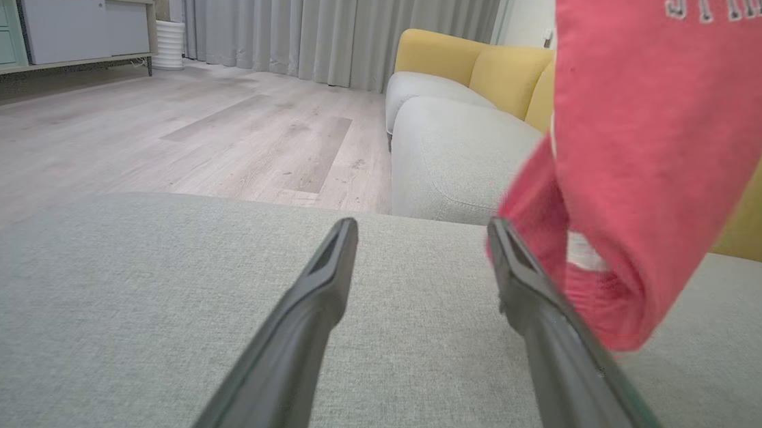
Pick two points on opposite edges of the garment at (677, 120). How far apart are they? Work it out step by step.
Physical span ≈ 9.8 cm
Opposite edges: (555, 67), (760, 157)
Apparent span = √((760 − 555)² + (157 − 67)²) = 224 px
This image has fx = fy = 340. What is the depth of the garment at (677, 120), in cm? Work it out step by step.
Depth = focal length × physical span ÷ apparent span = 340 × 9.8 ÷ 224 = 14.9 cm
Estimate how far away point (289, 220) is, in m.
0.358
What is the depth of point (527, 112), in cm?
161.2
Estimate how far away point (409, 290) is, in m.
0.277
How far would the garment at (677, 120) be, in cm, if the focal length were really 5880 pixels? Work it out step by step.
Depth = focal length × physical span ÷ apparent span = 5880 × 9.8 ÷ 224 = 257.3 cm
